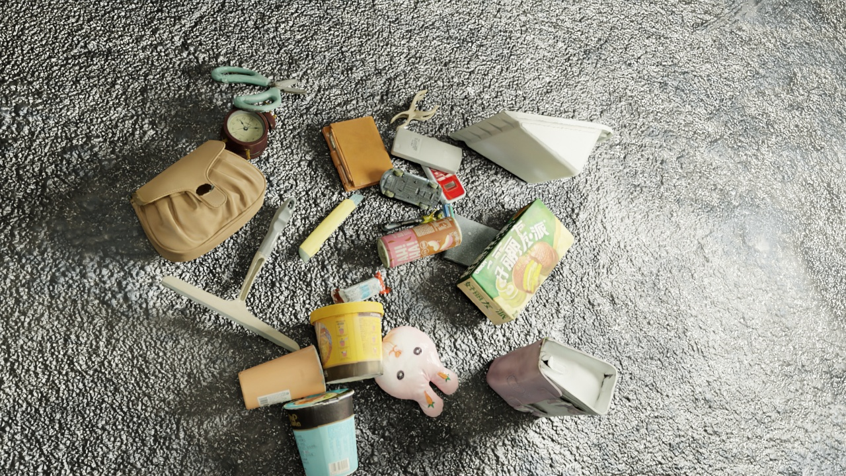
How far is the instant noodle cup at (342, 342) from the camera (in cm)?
97.5
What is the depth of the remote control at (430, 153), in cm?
116.3
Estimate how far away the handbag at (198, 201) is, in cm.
97.7
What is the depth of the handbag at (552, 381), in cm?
102.5
